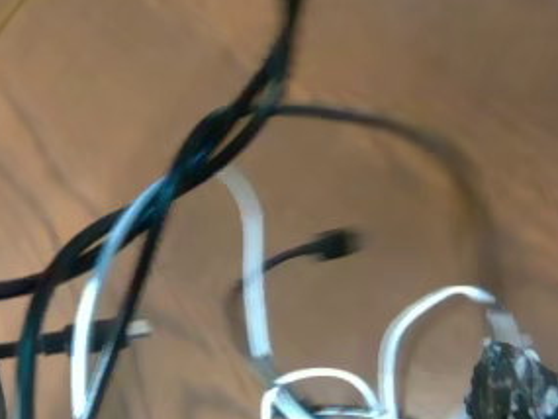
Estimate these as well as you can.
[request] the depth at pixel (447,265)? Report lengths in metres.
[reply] approximately 0.399 metres
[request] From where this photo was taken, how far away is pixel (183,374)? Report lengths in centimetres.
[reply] approximately 46.5 centimetres
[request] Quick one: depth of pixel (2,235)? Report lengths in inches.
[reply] approximately 25.1 inches
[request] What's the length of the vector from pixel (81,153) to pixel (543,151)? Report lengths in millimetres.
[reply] approximately 421 millimetres
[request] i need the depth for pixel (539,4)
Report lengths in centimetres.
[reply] approximately 43.2 centimetres
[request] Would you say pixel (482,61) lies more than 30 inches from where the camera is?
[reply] no
